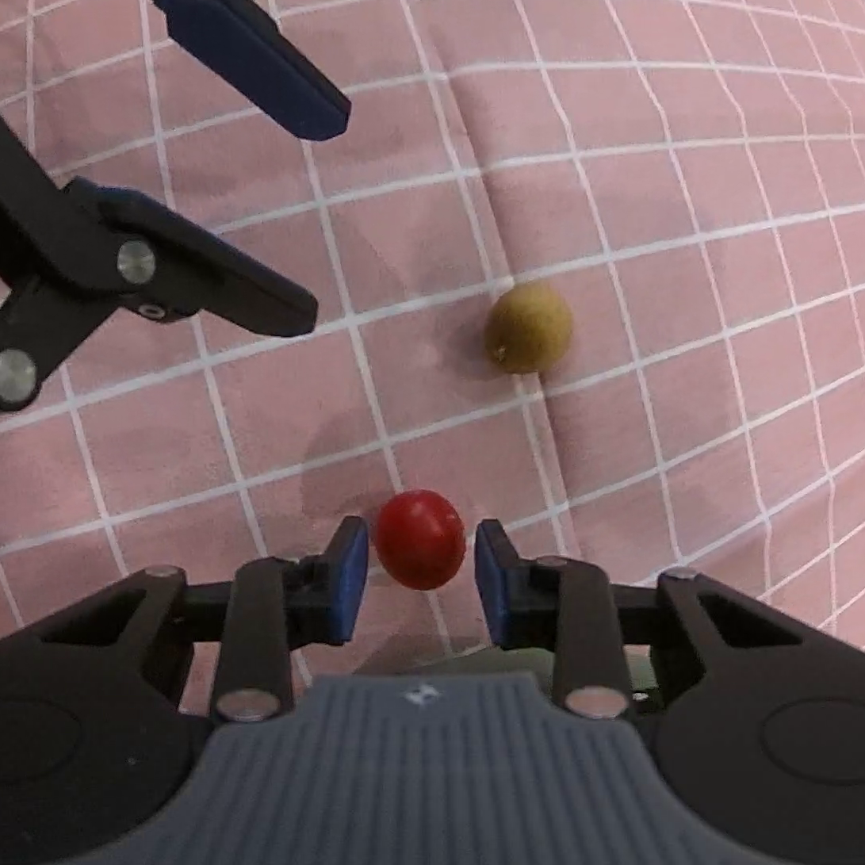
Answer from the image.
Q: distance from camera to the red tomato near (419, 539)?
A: 15.8 centimeters
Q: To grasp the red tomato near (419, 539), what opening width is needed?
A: 2.6 centimeters
